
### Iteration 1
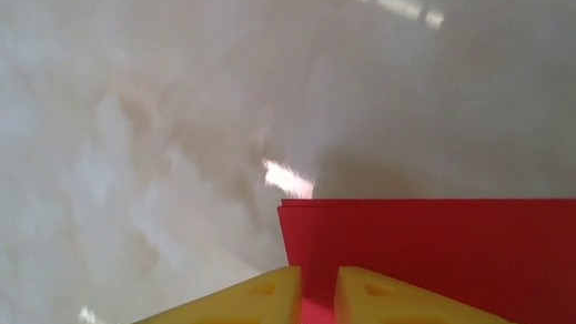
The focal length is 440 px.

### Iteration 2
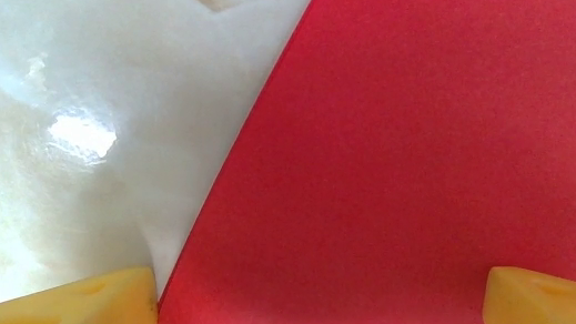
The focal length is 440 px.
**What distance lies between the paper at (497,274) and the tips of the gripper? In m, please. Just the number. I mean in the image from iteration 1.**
0.036

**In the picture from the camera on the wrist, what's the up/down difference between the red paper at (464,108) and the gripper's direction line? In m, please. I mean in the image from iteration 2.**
0.041 up

